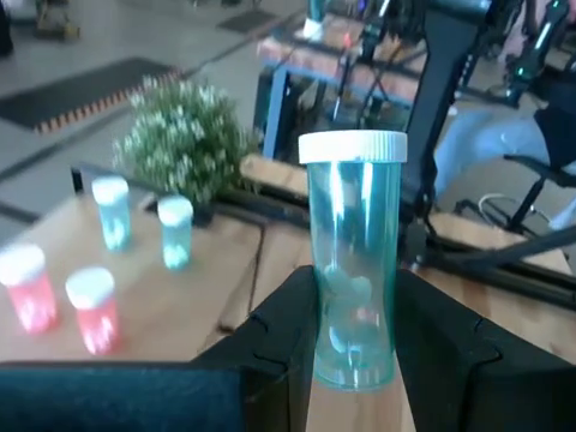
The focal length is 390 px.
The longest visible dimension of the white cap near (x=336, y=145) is 27 millimeters.
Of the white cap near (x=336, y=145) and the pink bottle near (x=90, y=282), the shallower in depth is the white cap.
